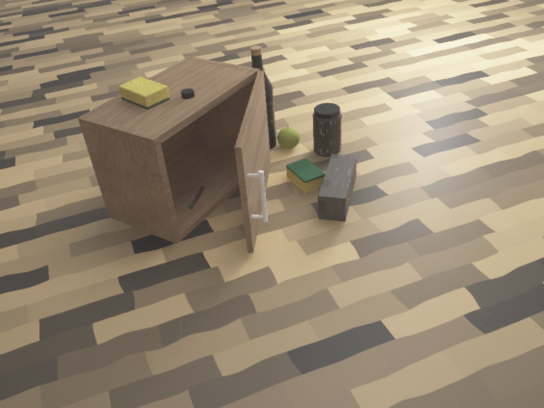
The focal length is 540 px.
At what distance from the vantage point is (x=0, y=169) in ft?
5.335

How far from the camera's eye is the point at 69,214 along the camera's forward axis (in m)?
1.415

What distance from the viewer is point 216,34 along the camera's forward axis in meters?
2.496

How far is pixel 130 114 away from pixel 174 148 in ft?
1.065

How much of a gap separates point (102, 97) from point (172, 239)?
95.1 cm

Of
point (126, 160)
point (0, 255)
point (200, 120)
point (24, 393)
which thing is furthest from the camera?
point (200, 120)

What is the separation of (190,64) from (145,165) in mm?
394

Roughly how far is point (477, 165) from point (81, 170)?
1.128 metres

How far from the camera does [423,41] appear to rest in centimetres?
223.9

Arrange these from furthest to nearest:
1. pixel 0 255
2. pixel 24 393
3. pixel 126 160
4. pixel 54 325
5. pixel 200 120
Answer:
1. pixel 200 120
2. pixel 0 255
3. pixel 126 160
4. pixel 54 325
5. pixel 24 393

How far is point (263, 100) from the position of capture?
54.35 inches

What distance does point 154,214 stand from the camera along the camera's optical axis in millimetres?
1269

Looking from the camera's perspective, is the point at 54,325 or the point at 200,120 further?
the point at 200,120

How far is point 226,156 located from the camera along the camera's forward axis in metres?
1.566

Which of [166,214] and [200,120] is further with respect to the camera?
[200,120]

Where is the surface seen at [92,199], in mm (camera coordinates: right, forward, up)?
(-488, 1463, 12)

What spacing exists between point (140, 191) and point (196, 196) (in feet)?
0.598

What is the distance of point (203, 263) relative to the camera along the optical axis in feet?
4.018

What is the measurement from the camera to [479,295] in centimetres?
109.0

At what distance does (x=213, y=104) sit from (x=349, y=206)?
42.3 cm

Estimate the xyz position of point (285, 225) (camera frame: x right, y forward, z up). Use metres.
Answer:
(0.033, 1.316, -0.053)

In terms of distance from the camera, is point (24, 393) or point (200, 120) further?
point (200, 120)

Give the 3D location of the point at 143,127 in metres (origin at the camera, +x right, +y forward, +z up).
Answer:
(-0.278, 1.169, 0.166)
